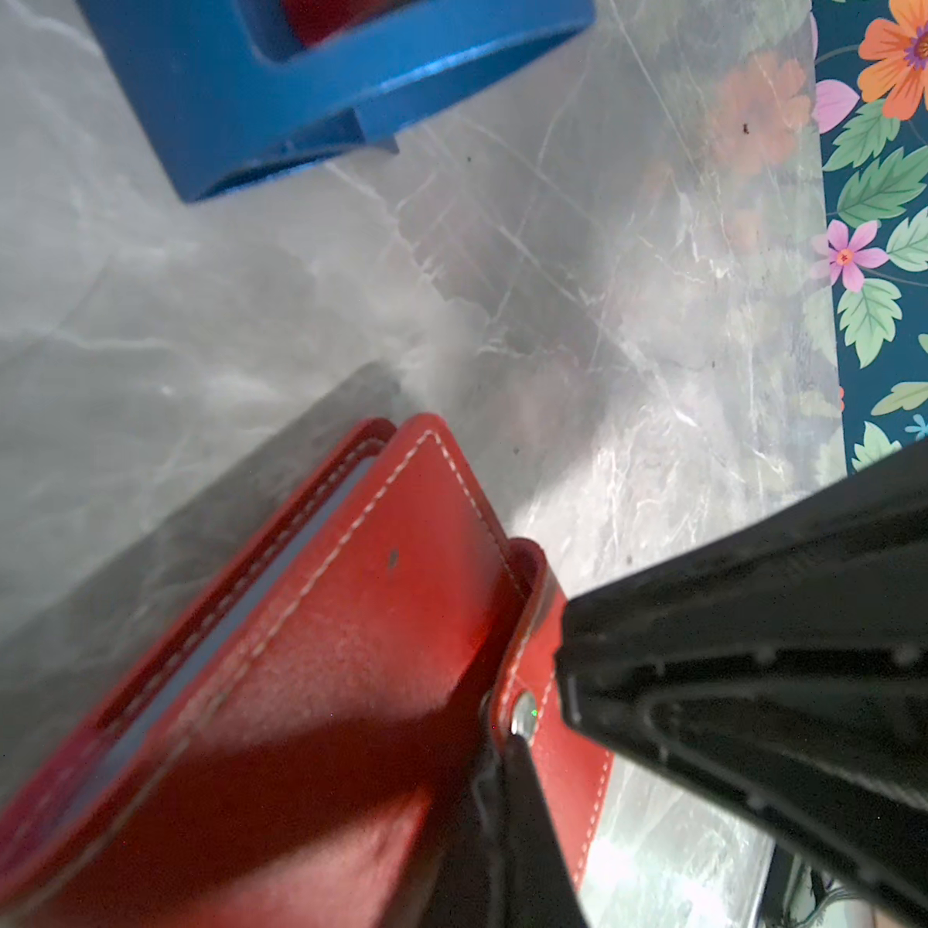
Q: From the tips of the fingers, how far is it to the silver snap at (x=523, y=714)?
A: 0.3 inches
